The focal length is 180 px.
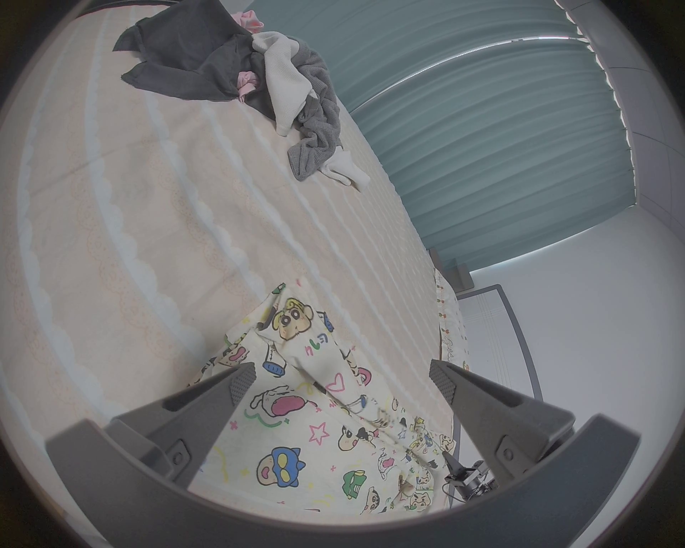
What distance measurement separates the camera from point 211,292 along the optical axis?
132 millimetres

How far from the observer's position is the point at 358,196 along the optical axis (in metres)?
0.475

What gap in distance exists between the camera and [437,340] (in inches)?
26.95

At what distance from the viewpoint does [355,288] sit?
31.0cm

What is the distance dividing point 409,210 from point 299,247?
4.560 feet

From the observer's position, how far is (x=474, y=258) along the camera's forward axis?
4.744 ft

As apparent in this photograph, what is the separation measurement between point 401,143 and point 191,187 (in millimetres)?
1414

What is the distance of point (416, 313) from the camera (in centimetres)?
56.0

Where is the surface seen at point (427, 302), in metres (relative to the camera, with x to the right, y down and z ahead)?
(0.363, 0.119, 0.736)

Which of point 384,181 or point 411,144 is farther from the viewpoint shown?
point 411,144

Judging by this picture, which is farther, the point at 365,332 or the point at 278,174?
the point at 365,332

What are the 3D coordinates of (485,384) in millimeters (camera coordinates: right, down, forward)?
(54, 41, 52)

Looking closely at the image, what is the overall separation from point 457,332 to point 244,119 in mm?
1006

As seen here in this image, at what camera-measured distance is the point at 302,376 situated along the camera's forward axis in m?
0.154

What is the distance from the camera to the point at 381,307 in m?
0.365

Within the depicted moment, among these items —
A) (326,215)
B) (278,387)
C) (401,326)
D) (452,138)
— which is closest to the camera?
(278,387)

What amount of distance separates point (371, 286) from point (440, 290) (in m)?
0.796

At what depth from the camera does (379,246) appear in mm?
464

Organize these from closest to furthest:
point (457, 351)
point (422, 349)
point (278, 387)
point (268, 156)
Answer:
point (278, 387)
point (268, 156)
point (422, 349)
point (457, 351)

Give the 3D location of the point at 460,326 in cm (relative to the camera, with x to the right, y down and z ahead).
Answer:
(63.9, 28.1, 86.9)

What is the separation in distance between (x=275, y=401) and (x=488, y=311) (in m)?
1.457

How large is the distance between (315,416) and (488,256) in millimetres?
1837

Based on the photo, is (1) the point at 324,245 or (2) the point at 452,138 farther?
(2) the point at 452,138
